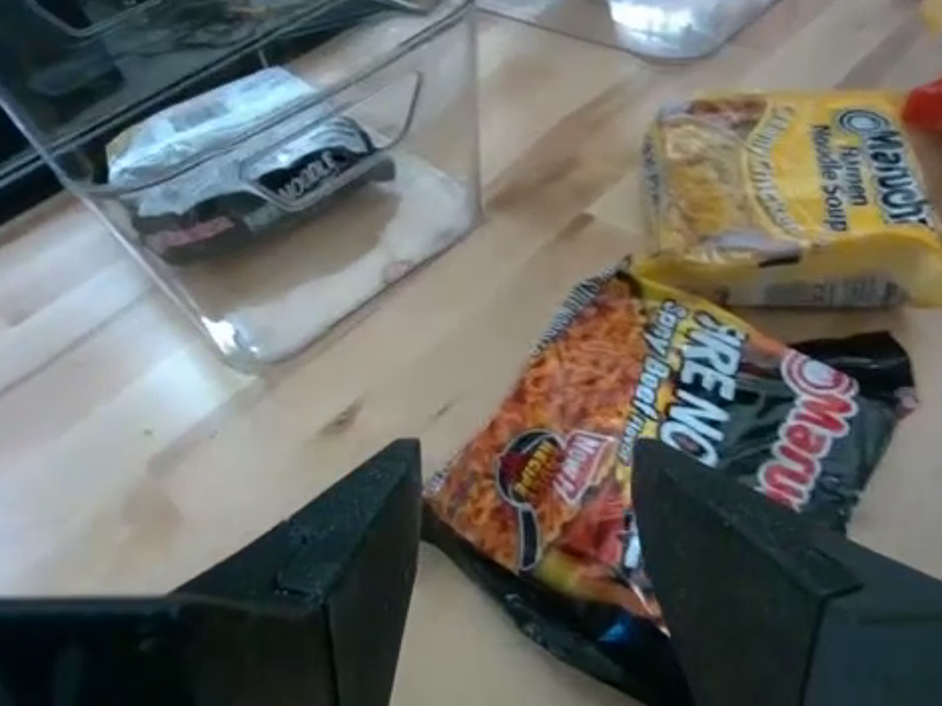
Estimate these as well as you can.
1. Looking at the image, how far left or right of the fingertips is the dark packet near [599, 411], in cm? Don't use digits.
Three centimetres to the right.
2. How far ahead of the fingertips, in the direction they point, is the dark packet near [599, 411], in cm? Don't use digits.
Nine centimetres.
